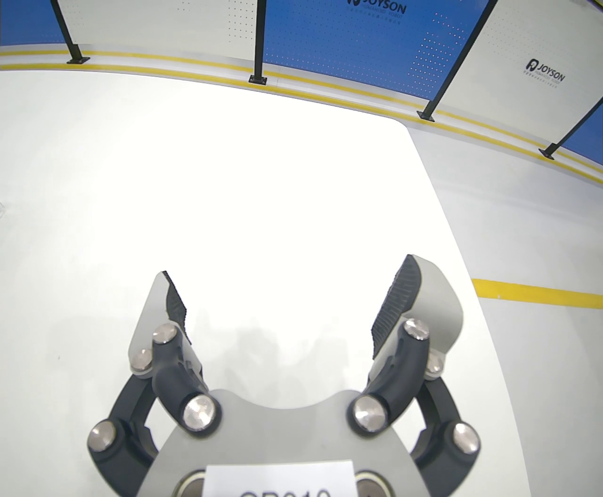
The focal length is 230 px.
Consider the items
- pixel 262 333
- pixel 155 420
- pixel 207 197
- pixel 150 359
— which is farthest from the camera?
pixel 207 197

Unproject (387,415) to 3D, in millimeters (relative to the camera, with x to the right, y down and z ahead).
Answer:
(26, 46, 63)

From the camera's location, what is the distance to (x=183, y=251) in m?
0.228

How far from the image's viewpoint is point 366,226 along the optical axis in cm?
28.4

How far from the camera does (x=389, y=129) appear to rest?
43.7cm

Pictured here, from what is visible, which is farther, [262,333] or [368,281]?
[368,281]

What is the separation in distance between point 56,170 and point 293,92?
178.4 centimetres

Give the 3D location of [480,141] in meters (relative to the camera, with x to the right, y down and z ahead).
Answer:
(1.771, -1.019, 2.027)

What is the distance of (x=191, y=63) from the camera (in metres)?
1.554

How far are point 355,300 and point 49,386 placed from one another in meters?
0.252

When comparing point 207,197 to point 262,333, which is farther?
point 207,197

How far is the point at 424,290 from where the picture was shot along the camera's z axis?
83 mm

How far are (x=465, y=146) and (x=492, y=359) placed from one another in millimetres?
2371

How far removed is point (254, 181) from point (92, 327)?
0.718 feet

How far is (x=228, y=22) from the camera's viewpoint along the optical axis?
133.7 centimetres

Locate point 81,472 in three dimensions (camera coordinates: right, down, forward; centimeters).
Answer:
(-13.5, 14.2, 13.1)

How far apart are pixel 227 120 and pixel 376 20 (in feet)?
5.864

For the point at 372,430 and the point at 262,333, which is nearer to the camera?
the point at 372,430

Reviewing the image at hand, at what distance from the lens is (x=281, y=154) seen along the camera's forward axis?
0.337m

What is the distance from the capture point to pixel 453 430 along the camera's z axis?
2.61 inches

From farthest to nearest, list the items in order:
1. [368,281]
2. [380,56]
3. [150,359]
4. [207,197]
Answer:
[380,56] → [207,197] → [368,281] → [150,359]

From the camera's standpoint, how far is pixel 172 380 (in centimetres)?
6.9

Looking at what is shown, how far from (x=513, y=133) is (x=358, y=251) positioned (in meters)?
3.123
